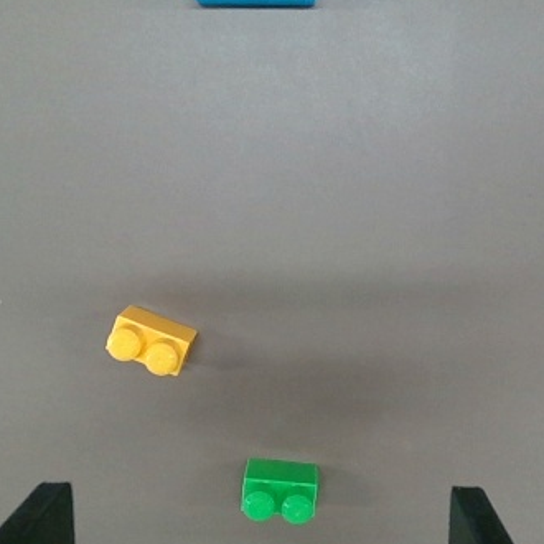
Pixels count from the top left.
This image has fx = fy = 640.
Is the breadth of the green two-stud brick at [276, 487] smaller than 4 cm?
No
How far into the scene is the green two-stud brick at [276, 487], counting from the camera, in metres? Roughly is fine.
I'd say 0.53 m.
